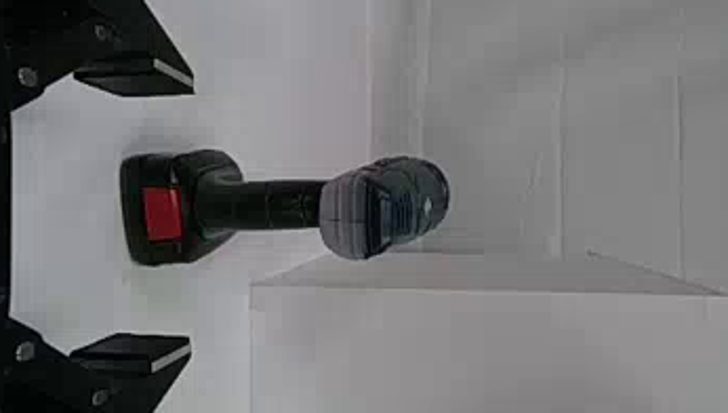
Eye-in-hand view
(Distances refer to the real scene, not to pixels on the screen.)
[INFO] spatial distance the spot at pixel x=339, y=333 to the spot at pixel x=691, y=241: 826 mm
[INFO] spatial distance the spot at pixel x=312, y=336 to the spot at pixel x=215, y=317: 86 mm
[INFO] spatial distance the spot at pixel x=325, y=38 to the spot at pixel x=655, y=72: 685 mm
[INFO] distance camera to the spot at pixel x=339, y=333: 397 mm
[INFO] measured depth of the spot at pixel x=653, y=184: 884 mm
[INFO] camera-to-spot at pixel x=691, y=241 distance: 867 mm
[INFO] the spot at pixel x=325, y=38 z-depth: 672 mm
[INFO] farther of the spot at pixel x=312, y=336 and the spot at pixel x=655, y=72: the spot at pixel x=655, y=72
